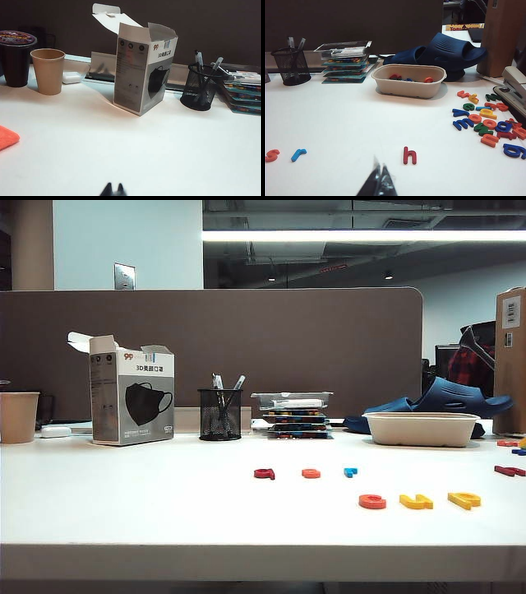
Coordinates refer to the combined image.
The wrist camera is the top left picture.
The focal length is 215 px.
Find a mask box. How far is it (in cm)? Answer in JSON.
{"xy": [143, 68], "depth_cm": 44.2}
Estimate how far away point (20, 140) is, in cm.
37.4
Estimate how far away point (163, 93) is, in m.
0.566
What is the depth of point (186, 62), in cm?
73.6
